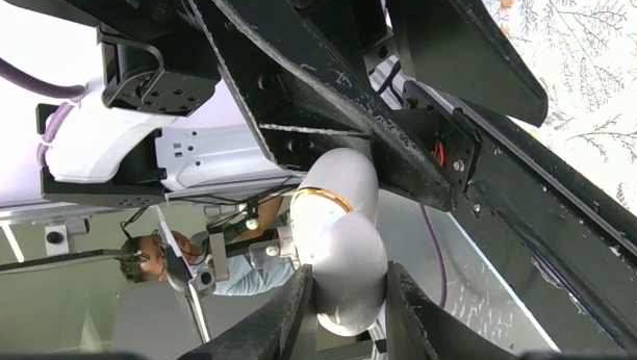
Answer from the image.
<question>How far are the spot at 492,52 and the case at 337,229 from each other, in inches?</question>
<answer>around 3.5 inches</answer>
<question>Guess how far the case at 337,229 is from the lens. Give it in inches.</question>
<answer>around 4.9 inches</answer>
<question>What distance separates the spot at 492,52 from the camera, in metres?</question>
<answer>around 0.159 metres</answer>
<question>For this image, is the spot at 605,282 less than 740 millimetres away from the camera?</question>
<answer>yes</answer>
